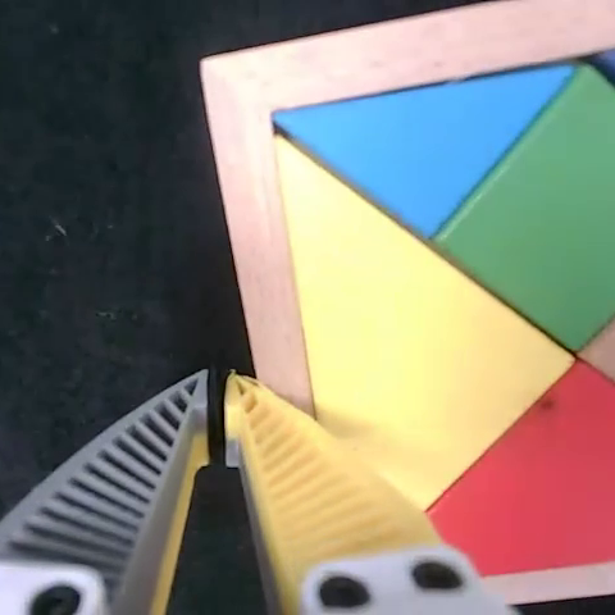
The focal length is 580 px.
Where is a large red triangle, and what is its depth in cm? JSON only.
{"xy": [565, 493], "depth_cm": 12.0}
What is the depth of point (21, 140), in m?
0.103
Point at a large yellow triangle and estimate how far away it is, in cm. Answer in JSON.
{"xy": [400, 373], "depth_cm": 11.3}
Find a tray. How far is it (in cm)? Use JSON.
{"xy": [253, 231], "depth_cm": 10.6}
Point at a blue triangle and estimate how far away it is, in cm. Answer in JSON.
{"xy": [427, 140], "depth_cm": 9.9}
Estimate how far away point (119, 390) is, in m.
0.119
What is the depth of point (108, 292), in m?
0.112
